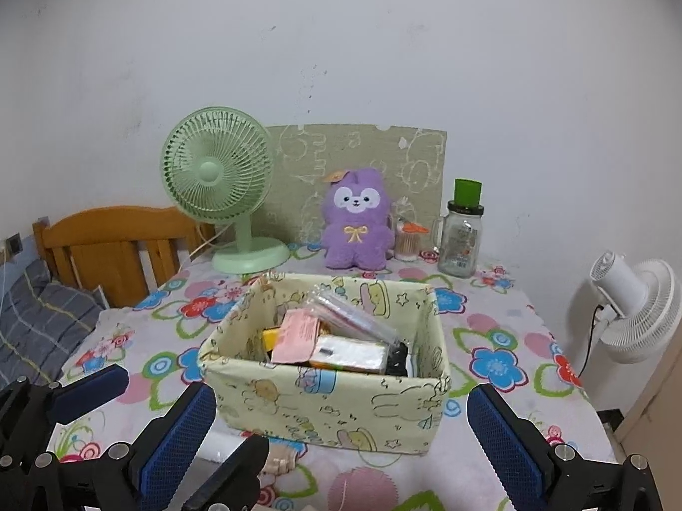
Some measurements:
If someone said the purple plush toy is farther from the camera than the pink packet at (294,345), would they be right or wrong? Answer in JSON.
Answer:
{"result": "right"}
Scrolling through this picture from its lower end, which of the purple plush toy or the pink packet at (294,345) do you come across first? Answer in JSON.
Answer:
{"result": "the pink packet"}
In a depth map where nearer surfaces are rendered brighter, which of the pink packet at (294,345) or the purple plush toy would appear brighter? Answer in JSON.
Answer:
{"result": "the pink packet"}
